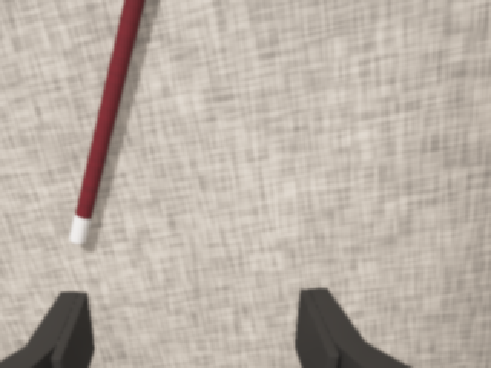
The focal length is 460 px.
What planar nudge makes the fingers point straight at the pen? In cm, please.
3.2 cm left; 4.7 cm up.
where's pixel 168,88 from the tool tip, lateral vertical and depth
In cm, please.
1.0 cm left; 5.2 cm up; 8.1 cm forward.
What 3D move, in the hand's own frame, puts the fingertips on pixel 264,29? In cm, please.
2.6 cm right; 7.2 cm up; 7.9 cm forward.
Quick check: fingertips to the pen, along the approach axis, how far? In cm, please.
7.5 cm.
